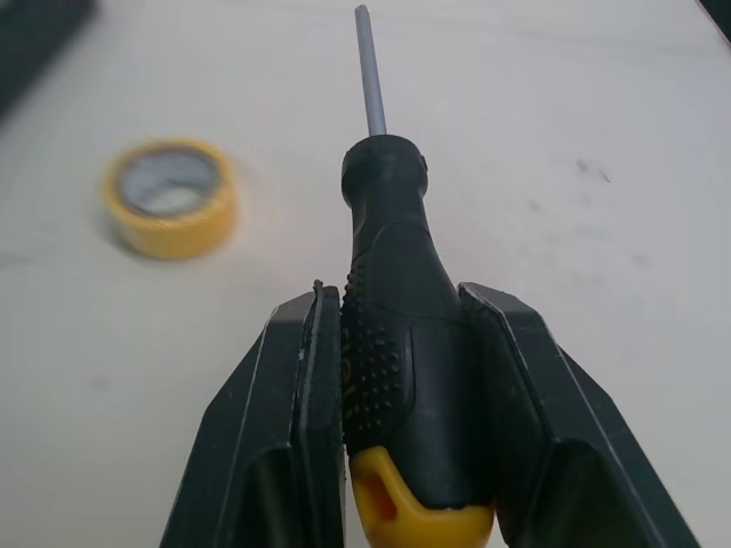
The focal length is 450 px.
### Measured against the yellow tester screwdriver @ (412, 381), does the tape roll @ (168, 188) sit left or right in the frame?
left

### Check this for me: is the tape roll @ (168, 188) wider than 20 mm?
Yes.

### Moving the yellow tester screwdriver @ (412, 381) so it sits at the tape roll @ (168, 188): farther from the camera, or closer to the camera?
farther

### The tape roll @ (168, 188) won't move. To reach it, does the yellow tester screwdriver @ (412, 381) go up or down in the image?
up

